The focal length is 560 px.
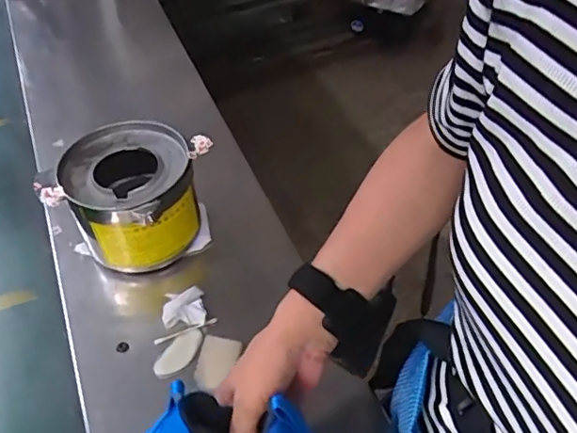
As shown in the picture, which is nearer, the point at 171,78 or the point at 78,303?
the point at 78,303

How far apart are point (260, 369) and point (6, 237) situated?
47.6 centimetres

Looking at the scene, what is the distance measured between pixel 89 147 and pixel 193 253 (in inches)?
6.62

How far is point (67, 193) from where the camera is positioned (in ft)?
1.90

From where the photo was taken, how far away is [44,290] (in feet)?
2.17

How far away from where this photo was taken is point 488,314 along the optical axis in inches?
11.97

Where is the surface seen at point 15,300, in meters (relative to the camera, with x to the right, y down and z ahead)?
(-0.316, 0.098, 0.653)

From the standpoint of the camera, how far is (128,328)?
604 millimetres

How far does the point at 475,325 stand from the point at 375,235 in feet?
0.40

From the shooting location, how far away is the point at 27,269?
68.5 cm

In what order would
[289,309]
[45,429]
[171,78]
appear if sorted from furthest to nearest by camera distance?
1. [171,78]
2. [45,429]
3. [289,309]

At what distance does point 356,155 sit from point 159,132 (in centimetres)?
144.8

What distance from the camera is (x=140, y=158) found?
0.64 meters

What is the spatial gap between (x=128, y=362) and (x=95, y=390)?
4.0 cm

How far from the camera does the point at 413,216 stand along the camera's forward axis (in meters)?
0.42

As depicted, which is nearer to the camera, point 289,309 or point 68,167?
point 289,309

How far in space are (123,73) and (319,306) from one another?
958mm

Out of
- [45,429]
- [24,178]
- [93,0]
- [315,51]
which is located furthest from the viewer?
[315,51]

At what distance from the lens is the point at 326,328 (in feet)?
1.35

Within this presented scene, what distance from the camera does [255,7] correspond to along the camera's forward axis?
1.95 metres

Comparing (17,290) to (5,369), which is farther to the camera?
(17,290)

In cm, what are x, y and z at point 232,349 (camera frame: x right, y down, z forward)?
(-5.7, 13.7, 57.9)

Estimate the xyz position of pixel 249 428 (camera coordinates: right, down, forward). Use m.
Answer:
(-0.027, 0.147, 0.391)
